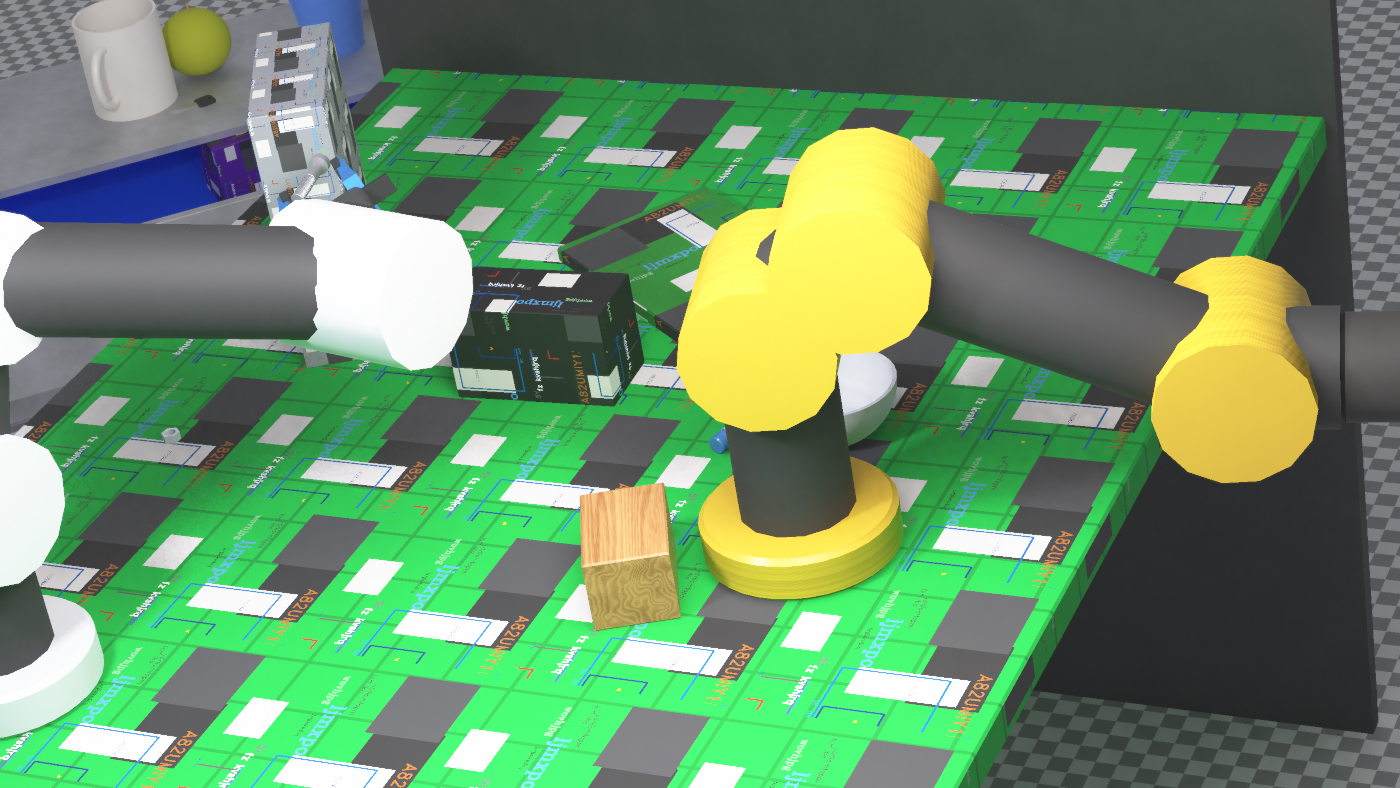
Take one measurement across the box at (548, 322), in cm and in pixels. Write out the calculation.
Actual size: about 10.1 cm
Edges: (544, 401), (551, 270)
Size in the image = sqrt((551 - 544)^2 + (401 - 270)^2) = 131 px
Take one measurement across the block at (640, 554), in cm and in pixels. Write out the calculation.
Actual size: about 6.4 cm
Edges: (582, 563), (675, 549)
Size in the image = sqrt((675 - 582)^2 + (563 - 549)^2) = 94 px
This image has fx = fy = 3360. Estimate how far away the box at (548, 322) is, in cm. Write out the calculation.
Depth = focal length * actual size / size in the image = 3360 * 10.1 / 131 = 259.1 cm
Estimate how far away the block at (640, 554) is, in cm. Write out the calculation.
Depth = focal length * actual size / size in the image = 3360 * 6.4 / 94 = 228.8 cm
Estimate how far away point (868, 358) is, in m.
2.50
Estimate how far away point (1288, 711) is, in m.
3.15
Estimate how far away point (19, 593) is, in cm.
230.0
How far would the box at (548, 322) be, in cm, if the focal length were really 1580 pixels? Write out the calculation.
Depth = focal length * actual size / size in the image = 1580 * 10.1 / 131 = 121.8 cm
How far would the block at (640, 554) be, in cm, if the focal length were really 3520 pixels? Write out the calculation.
Depth = focal length * actual size / size in the image = 3520 * 6.4 / 94 = 239.7 cm
